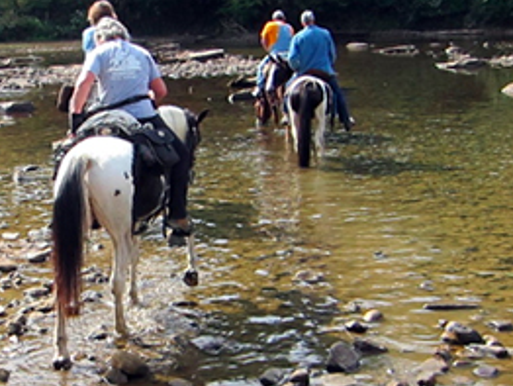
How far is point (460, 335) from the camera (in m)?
6.64
